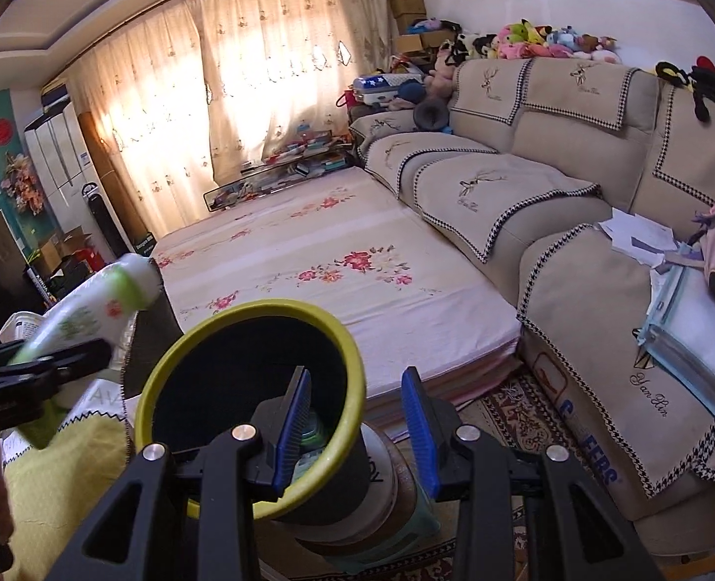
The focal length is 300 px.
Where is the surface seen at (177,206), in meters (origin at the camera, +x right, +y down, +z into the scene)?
(-1.665, -0.793, 2.397)

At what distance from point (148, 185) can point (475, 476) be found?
120.40 inches

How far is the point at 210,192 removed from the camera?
2.184m

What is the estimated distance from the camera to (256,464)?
0.064 metres

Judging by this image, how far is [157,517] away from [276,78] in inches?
111.16

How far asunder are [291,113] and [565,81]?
217.6cm

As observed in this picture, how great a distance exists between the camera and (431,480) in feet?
0.215

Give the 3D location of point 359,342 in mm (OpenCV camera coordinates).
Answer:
(6, 151, 874)

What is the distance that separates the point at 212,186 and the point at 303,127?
98.1cm

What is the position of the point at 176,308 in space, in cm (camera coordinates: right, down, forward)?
(-84.8, 7.8, 124.7)

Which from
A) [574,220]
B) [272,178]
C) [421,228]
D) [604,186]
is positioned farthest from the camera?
[272,178]

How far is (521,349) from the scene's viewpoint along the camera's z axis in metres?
0.815

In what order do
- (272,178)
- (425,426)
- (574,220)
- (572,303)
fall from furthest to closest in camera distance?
(272,178), (574,220), (572,303), (425,426)

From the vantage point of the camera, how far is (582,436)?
1.822ft

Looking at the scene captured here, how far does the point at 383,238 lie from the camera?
132.2cm

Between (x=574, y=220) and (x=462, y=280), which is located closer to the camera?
(x=574, y=220)

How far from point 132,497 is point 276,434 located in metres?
0.045

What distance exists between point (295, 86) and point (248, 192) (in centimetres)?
103.0

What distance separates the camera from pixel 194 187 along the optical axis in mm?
2379

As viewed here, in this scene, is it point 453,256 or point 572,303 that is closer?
point 572,303

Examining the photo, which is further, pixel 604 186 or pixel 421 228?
pixel 421 228

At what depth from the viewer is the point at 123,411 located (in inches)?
8.14

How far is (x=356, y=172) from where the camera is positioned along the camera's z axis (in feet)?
7.060
